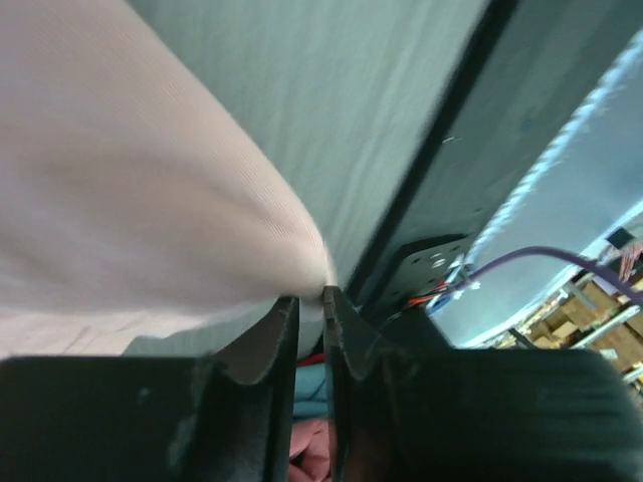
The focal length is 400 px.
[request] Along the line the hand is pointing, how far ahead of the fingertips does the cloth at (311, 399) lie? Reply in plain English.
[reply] 2.8 cm along the approach axis.
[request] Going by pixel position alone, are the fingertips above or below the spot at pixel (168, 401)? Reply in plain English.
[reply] The fingertips appear above the spot at pixel (168, 401) in the photo.
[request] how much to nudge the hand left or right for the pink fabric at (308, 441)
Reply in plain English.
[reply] Roughly 0.7 cm left.
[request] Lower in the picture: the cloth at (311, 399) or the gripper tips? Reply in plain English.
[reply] In the picture, the cloth at (311, 399) appears lower than the gripper tips.
